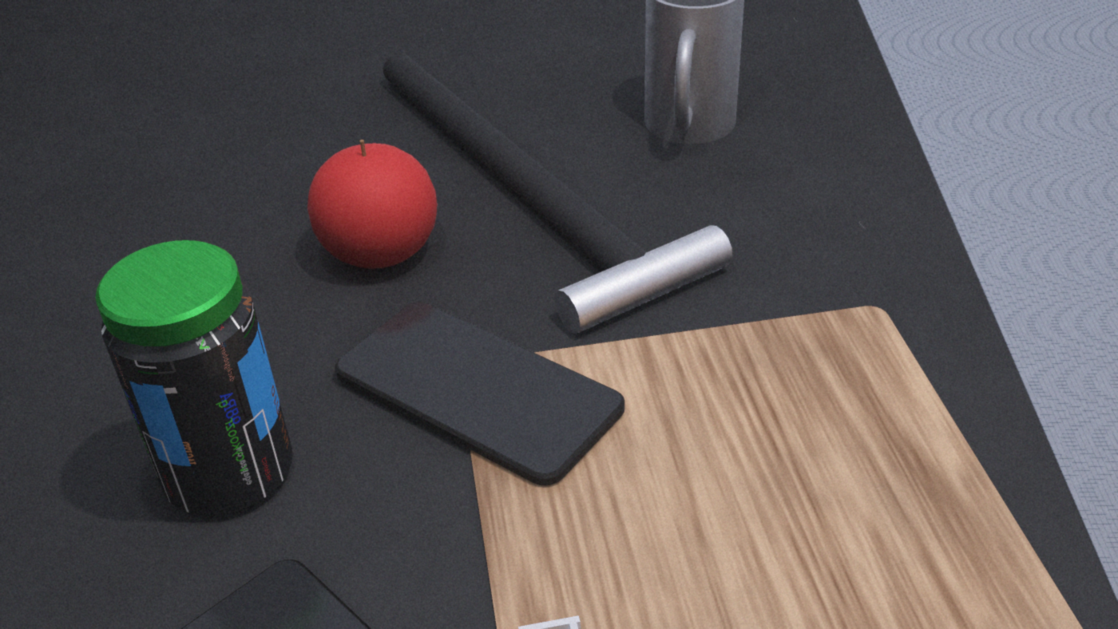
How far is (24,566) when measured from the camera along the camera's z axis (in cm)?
54.2

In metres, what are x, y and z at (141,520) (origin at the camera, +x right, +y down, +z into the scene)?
(-0.205, 0.102, 0.561)

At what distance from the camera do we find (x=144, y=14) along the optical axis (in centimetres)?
101.7

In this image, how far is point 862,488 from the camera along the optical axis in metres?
0.557

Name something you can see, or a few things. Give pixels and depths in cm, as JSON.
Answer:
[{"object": "mug", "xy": [695, 66], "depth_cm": 77.4}]

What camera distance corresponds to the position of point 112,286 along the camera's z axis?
1.643 ft

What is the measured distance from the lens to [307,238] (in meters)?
0.741

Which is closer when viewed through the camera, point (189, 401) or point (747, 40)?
point (189, 401)

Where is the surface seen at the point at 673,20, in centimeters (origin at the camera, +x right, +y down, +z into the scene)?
(7.6, -19.6, 75.8)

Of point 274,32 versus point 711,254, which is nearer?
point 711,254

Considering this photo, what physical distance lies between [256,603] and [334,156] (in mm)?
287

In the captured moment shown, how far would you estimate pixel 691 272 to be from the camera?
67.4 centimetres

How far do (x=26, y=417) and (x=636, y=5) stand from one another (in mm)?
611

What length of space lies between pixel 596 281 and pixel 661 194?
0.451 feet

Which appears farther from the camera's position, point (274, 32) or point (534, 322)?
point (274, 32)

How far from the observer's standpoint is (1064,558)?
0.523 meters

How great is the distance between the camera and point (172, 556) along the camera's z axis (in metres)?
0.543

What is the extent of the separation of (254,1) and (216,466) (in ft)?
2.035
